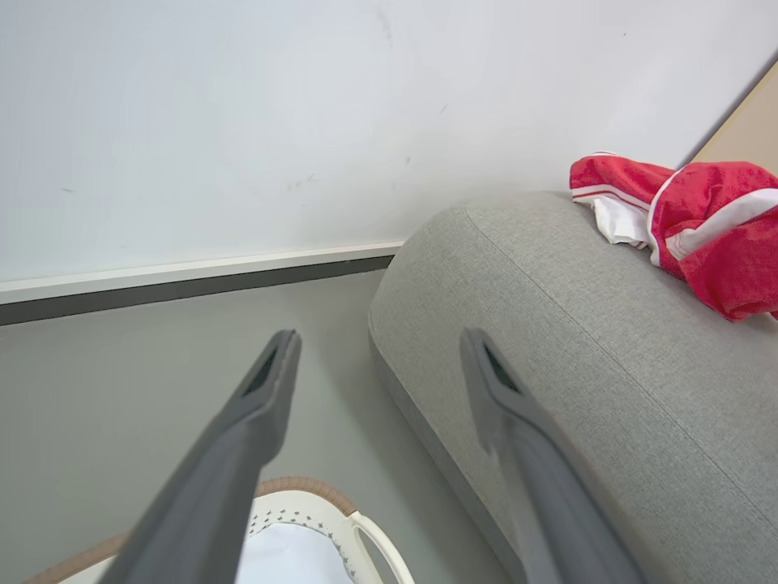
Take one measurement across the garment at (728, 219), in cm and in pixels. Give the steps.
True size ~ 13.2 cm
Edge pixels: (688, 283), (760, 168)
Size in pixels = sqrt((760 - 688)**2 + (283 - 168)**2) = 136 px
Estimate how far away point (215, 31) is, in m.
0.40
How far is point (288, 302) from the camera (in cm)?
71.5
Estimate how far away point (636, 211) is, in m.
0.45
